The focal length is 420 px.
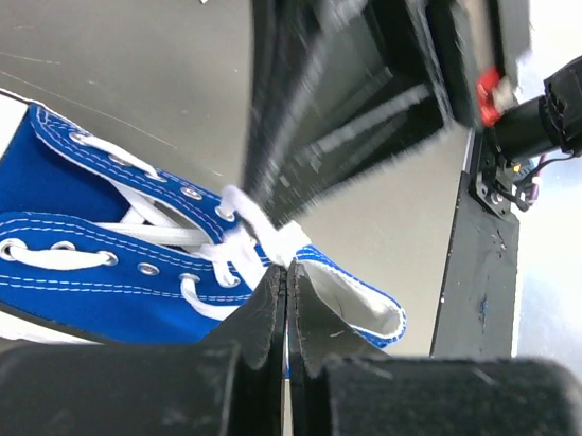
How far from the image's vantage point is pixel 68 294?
166 mm

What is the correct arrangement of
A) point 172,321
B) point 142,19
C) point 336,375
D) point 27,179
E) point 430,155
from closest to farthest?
point 336,375 < point 27,179 < point 172,321 < point 142,19 < point 430,155

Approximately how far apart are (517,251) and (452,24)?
0.436 meters

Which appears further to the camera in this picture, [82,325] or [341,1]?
[82,325]

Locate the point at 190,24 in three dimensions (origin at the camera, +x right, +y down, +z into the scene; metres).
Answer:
(-0.066, -0.126, 0.267)

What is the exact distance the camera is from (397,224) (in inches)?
13.96

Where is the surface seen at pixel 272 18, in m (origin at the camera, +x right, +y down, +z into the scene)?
(-0.005, -0.056, 0.117)

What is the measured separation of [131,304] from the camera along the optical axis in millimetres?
181

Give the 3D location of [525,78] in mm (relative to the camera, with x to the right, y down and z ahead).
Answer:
(344, -205, 609)

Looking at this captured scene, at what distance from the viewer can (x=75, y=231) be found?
161mm

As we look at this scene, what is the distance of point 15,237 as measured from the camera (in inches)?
5.90

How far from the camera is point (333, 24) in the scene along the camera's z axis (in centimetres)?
10.4

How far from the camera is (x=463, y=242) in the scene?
1.343ft

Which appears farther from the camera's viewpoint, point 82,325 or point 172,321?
point 172,321

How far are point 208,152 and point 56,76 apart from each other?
0.089 m

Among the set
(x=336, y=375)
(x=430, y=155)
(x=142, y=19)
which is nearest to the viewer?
(x=336, y=375)

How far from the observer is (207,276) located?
0.572ft

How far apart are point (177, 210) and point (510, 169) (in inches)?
17.26

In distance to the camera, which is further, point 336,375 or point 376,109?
point 376,109

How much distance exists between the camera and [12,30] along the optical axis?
0.659 ft

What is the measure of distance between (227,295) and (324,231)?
12.8 centimetres

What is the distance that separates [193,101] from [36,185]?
0.123 m

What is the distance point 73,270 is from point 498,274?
1.346 ft
